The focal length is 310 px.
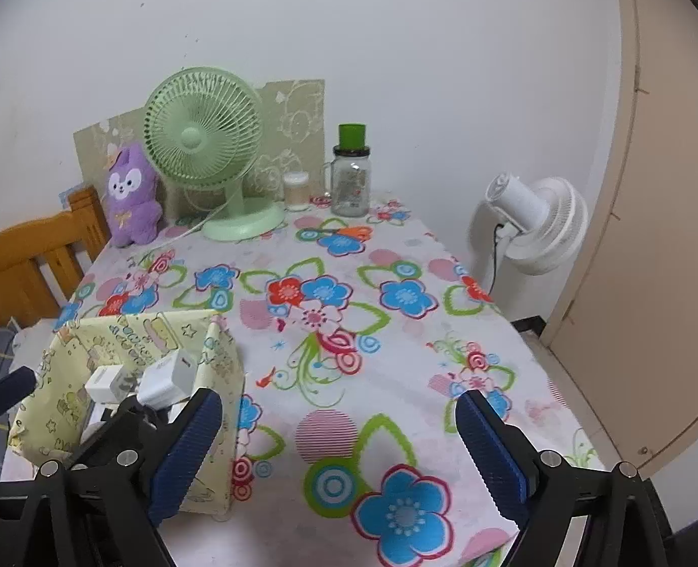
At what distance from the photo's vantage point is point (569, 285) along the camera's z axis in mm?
1112

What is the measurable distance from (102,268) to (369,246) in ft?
1.760

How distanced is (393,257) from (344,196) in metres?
0.182

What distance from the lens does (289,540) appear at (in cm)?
17.8

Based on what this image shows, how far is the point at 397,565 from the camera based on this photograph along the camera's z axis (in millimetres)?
161

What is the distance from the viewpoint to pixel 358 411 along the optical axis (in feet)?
0.923

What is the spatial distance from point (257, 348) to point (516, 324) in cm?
131.1

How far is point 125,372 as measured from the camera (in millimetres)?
259

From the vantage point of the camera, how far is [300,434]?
0.854 feet

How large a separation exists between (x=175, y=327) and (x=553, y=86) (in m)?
1.082

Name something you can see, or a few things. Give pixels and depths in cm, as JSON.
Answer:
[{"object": "box", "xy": [219, 360], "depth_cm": 23.0}]

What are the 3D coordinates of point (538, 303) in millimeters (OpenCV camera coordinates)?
(875, 78, 1239)

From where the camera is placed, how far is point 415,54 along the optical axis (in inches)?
22.19

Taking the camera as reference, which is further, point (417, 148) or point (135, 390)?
point (417, 148)

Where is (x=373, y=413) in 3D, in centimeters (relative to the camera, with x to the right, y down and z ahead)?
(2.4, 12.4, 27.9)

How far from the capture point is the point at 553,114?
0.704 metres

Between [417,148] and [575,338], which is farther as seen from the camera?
[575,338]

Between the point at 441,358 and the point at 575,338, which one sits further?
the point at 575,338
